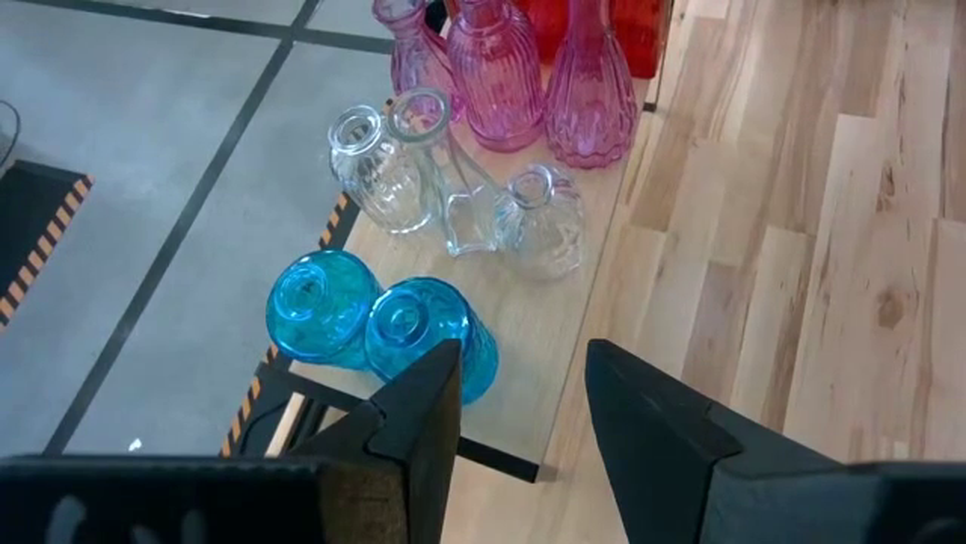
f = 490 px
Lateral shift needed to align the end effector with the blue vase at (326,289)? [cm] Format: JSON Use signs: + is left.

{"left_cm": 10.1}

